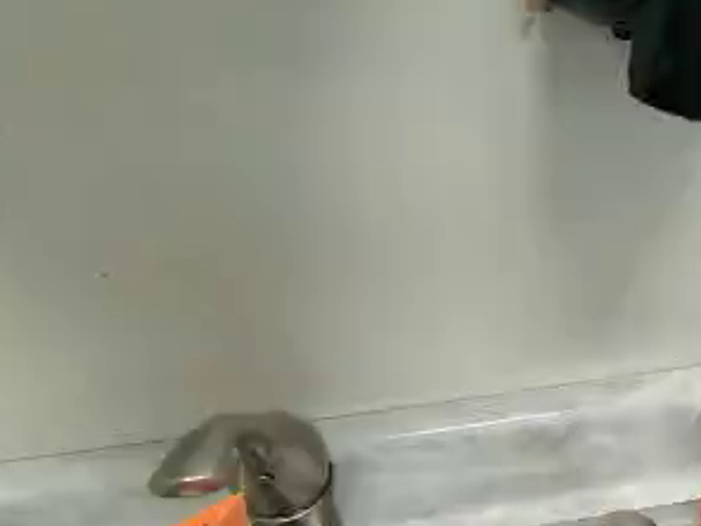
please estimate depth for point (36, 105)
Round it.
Roughly 29 centimetres.
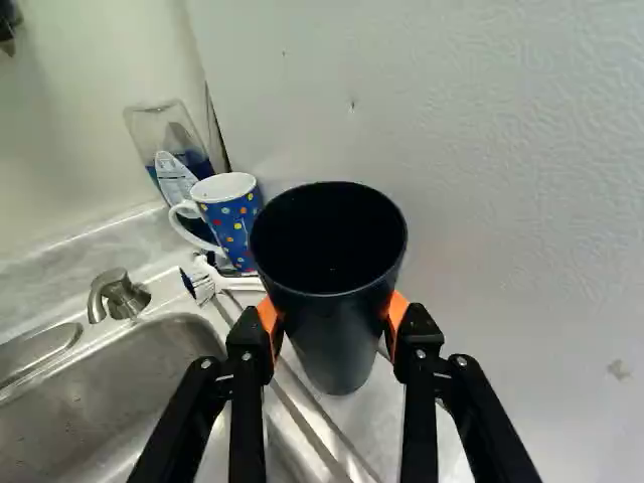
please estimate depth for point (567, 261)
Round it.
Roughly 12 centimetres.
